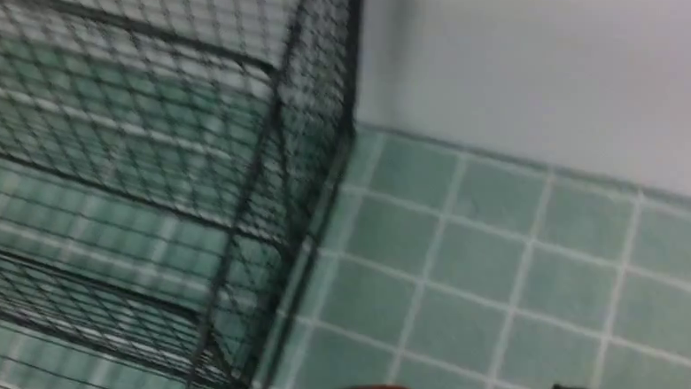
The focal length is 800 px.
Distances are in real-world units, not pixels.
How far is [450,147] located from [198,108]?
14.5 cm

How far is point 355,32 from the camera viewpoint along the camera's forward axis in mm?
364

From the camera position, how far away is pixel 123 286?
421mm

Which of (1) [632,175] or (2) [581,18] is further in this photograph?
(1) [632,175]

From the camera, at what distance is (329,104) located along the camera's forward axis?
0.414 meters

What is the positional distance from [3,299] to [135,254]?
72 millimetres

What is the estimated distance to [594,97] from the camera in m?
0.393

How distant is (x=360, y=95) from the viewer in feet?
1.497

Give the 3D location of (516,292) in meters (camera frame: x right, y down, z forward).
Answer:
(0.090, 0.052, 0.425)

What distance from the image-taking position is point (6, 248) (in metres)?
0.427

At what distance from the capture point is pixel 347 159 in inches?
17.99

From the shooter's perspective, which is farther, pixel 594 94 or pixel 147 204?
pixel 147 204

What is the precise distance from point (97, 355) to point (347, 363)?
0.129 metres

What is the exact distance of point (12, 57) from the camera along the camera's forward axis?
47.3 cm

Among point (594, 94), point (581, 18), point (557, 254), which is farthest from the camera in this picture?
point (557, 254)

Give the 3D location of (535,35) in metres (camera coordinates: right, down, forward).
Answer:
(0.083, -0.069, 0.363)

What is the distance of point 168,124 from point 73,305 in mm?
117

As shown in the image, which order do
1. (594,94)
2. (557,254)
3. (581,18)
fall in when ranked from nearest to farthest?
(581,18) < (594,94) < (557,254)

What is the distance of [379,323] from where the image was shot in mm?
417

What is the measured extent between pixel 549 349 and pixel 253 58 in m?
0.217

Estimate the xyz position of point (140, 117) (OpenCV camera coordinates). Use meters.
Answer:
(-0.119, -0.045, 0.463)

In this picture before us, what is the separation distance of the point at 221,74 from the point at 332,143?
0.297ft
